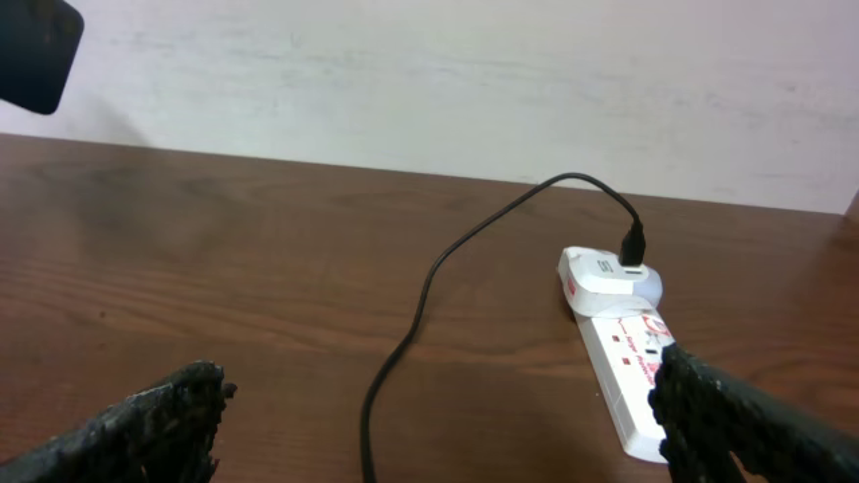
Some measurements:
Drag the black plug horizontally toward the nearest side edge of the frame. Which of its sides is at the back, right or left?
left
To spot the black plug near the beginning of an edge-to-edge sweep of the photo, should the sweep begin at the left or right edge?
right
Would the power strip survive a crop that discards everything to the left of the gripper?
yes
